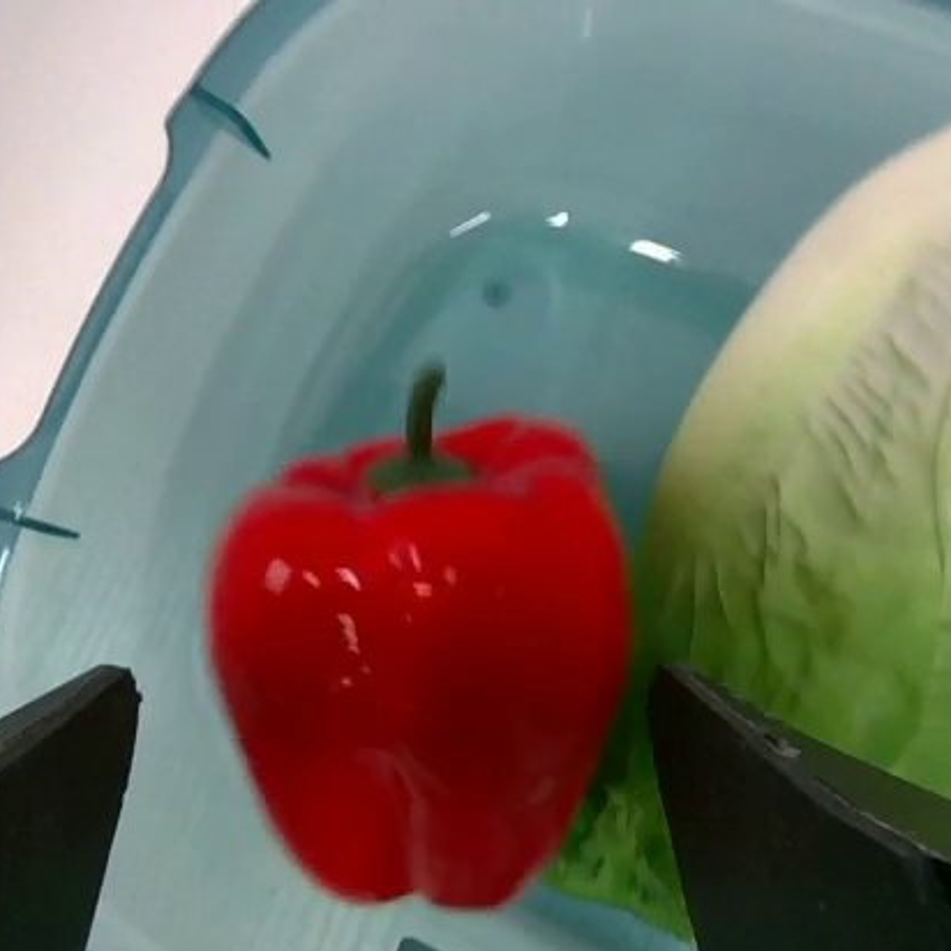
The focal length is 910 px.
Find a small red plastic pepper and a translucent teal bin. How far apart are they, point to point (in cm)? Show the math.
Small red plastic pepper: at (418, 659), depth ≈ 12.9 cm
Translucent teal bin: at (125, 485), depth ≈ 20.7 cm
Difference across the image ≈ 7.3 cm
Depth difference = 20.7 - 12.9 = 7.8 cm
Distance = √(difference across the image² + depth difference²) = √(7.3² + 7.8²) = 10.7 cm
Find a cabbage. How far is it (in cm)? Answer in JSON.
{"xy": [922, 532], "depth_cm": 14.5}
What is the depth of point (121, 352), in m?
0.20
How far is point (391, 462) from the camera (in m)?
0.15
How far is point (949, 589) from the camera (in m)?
0.14
